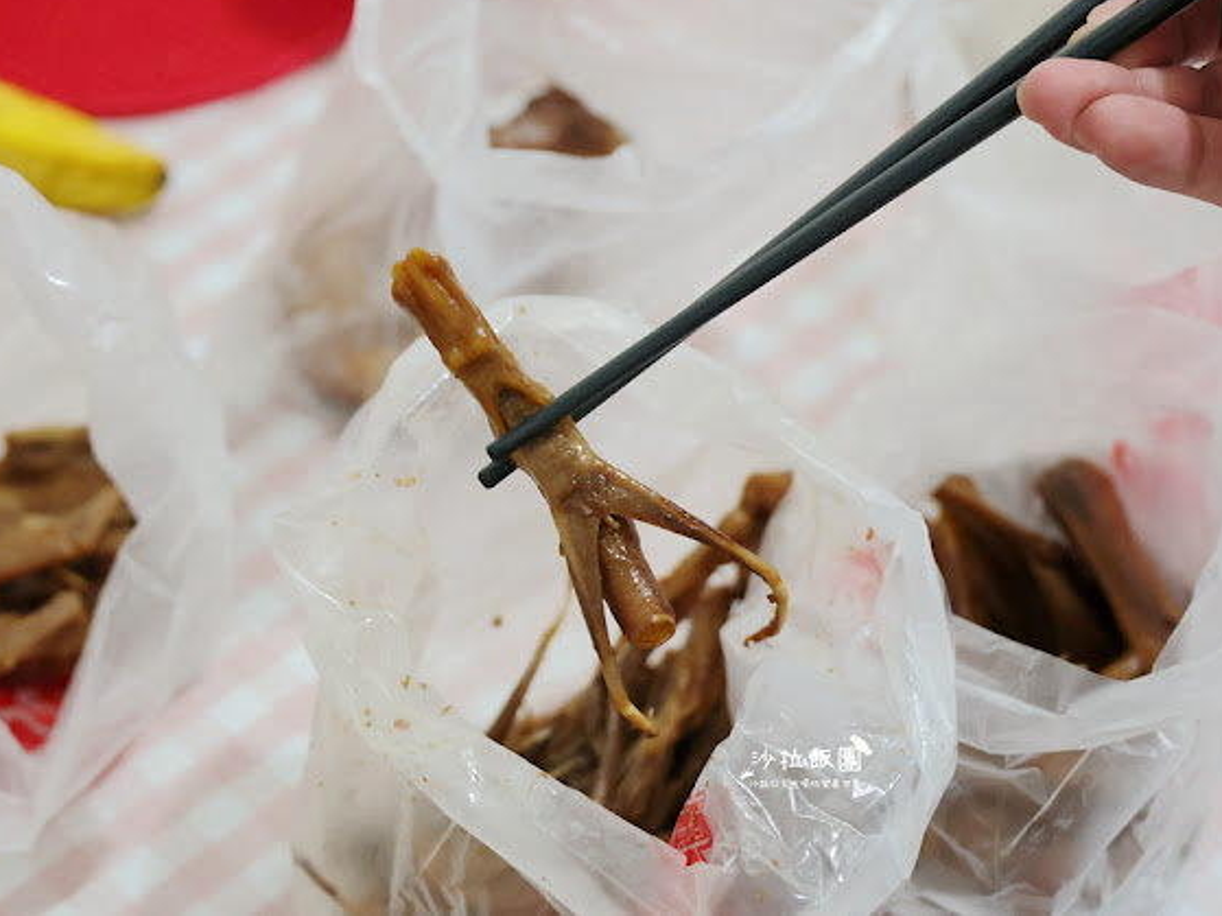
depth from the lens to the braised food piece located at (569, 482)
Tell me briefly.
Depth: 0.477 m.
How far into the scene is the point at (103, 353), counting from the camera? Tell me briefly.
Around 0.574 m.
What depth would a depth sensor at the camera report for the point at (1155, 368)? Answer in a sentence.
It's 0.604 m away.
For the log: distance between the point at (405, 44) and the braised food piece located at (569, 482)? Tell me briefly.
Around 0.196 m, point to point.
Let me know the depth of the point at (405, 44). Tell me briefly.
0.624 m or so.
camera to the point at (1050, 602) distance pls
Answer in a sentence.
Its depth is about 0.608 m.
